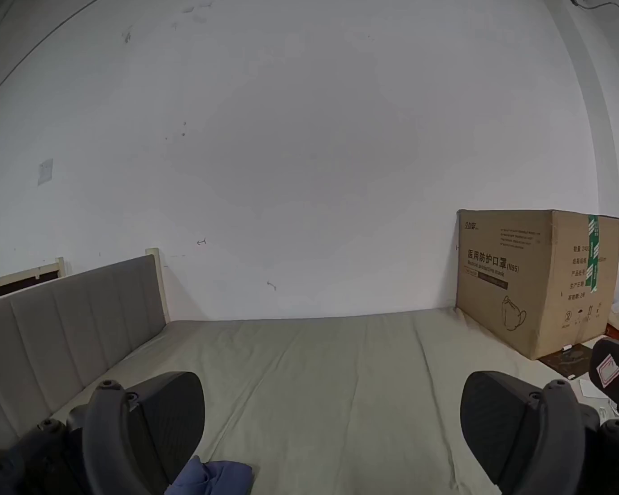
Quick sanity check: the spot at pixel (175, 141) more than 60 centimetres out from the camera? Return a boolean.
True
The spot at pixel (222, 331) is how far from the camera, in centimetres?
104.7 centimetres.
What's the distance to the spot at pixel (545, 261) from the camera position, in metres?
0.550 metres.
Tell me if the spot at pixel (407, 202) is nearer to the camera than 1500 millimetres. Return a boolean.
True
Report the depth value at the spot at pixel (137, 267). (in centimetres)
98.4 centimetres.
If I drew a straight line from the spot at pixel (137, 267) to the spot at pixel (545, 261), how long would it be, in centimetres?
155.0 centimetres.
